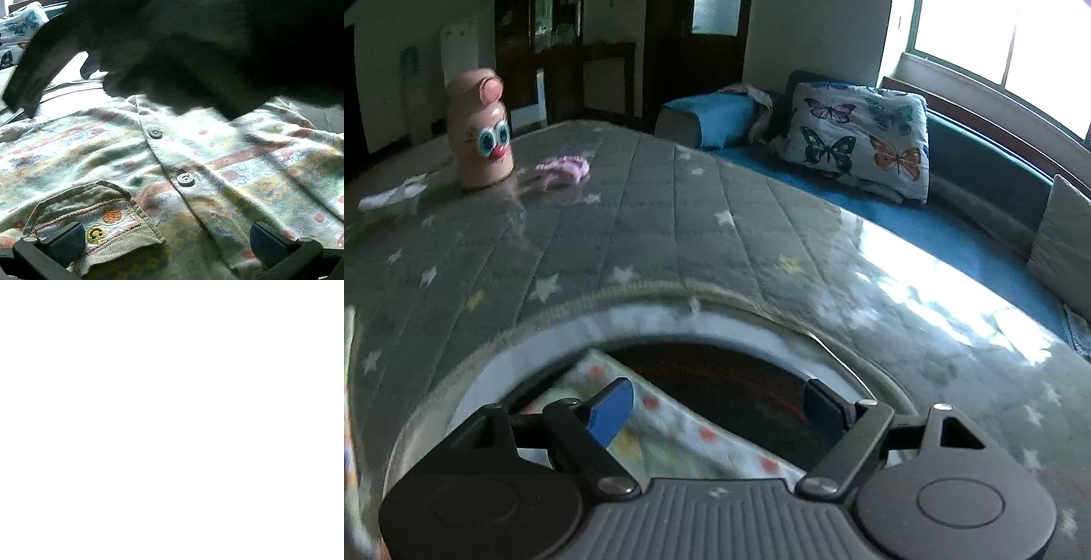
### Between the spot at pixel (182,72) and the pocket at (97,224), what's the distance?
about 10.9 cm

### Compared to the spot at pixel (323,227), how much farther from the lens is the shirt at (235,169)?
about 4.8 cm

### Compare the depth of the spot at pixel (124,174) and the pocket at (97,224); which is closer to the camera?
the pocket at (97,224)

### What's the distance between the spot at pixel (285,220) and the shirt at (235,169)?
about 5.8 cm

